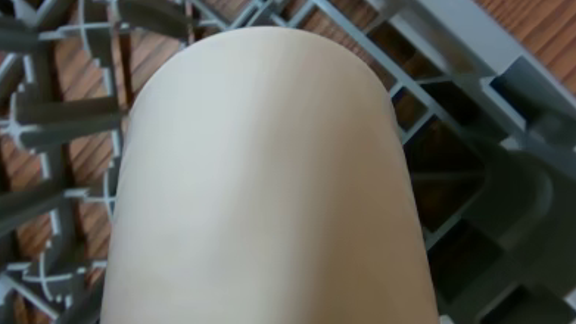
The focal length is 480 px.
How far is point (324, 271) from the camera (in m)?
0.069
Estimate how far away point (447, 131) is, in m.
0.216
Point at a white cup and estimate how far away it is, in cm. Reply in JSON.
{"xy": [265, 227], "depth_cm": 7.1}
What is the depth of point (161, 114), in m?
0.090
